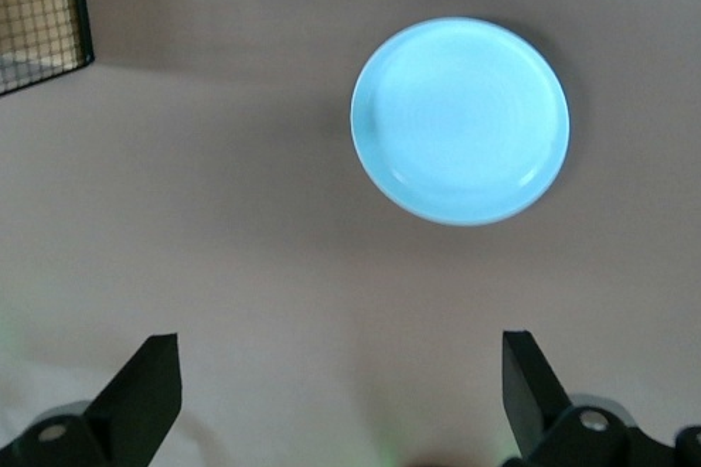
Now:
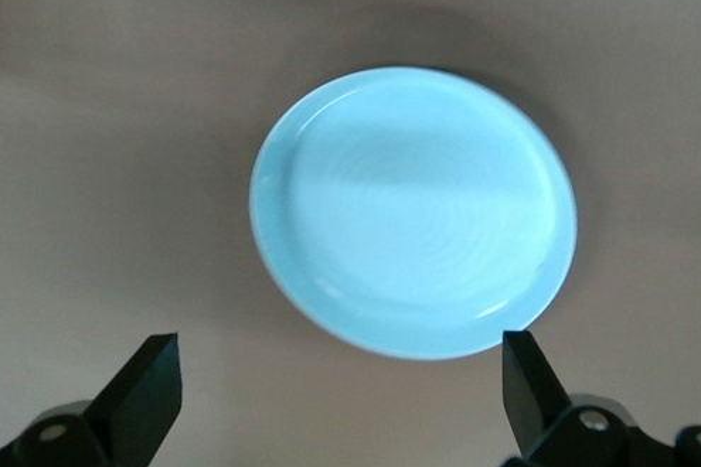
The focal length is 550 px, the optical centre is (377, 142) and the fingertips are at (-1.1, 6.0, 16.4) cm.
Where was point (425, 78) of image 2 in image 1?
[460, 26]
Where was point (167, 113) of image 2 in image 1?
[287, 80]
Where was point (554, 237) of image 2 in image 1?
[557, 124]
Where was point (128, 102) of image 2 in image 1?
[259, 77]
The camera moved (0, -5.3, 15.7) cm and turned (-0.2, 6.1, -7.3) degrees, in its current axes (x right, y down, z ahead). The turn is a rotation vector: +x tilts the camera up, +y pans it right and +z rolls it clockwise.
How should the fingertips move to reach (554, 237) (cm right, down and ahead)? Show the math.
In image 1: (557, 124)
Lens distortion: small
Corrected for the turn = (557, 124) rotated by (0.2, -6.1, 7.3) degrees = (495, 141)
Shift in y = 141 - 237 = -96 px
Pixels from centre = 141 - 142 = -1 px
Depth = (focal length * move down - pixels from centre * move ahead) / shift = (550 * (-5.3) - (-1) * 15.7) / (-96) = (-2915 - (-15.7)) / (-96) = -2899.3 / (-96) = 30.2 cm
Right of the camera = (x - centre x) * depth / focal length = (554 - 377) * 30.2 / 550 = 9.7 cm
Down from the camera = (y - centre y) * depth / focal length = (237 - 142) * 30.2 / 550 = 5.2 cm
Offset = (right, down, depth) - fingertips = (9.7, 5.2, 30.2) - (-1.1, 6.0, 16.4) = (10.8, -0.8, 13.8) cm
If I closed now, would that point be between the fingertips? no
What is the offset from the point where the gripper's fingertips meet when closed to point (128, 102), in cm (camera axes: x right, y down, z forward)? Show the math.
In image 1: (259, 77)
Lens distortion: small
Corrected for the turn = (259, 77) rotated by (0.2, -6.1, 7.3) degrees = (206, 54)
Shift in x = 206 - 128 = 78 px
Pixels from centre = 206 - 377 = -171 px
Depth = (focal length * move right - pixels from centre * move ahead) / shift = (550 * 0 - (-171) * 15.7) / 78 = (0 - (-2684.7)) / 78 = 2684.7 / 78 = 34.4 cm
Right of the camera = (x - centre x) * depth / focal length = (128 - 377) * 34.4 / 550 = -15.6 cm
Down from the camera = (y - centre y) * depth / focal length = (102 - 142) * 34.4 / 550 = -2.5 cm
Offset = (right, down, depth) - fingertips = (-15.6, -2.5, 34.4) - (-1.1, 6.0, 16.4) = (-14.5, -8.5, 18.0) cm
If I closed now, would that point be between the fingertips? no
